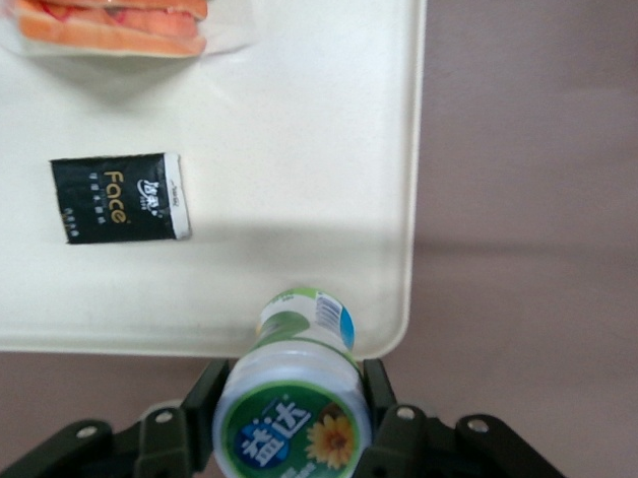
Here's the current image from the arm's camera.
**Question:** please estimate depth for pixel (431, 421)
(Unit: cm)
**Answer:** 10.2

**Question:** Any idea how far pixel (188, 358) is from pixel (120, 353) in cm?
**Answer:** 5.0

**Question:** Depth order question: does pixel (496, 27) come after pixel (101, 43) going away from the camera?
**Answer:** Yes.

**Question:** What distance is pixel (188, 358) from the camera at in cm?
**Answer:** 29.6

